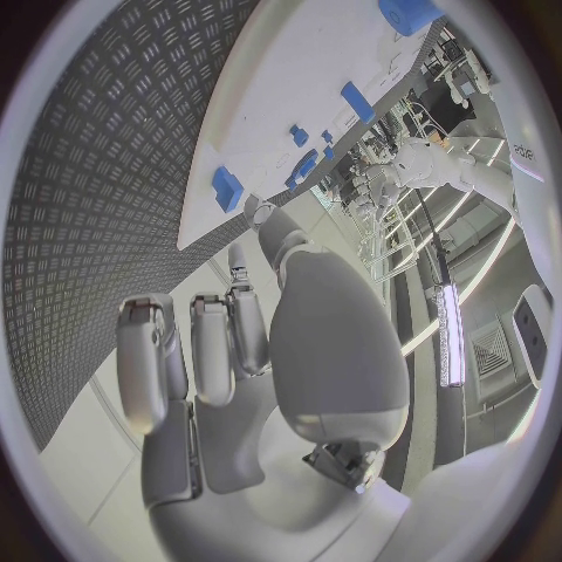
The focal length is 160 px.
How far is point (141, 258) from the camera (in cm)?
11.5
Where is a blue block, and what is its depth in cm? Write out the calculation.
Position in the image: (227, 186)
Endpoints: (215, 199), (236, 178)
Size in pixels = sqrt((236 - 215)**2 + (199 - 178)**2) = 30 px
Physical size ~ 2.2 cm
Distance from the camera = focal length * physical size / size in pixels = 160 * 2.2 / 30 = 11.7 cm
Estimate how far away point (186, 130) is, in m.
0.07
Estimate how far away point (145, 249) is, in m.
0.11
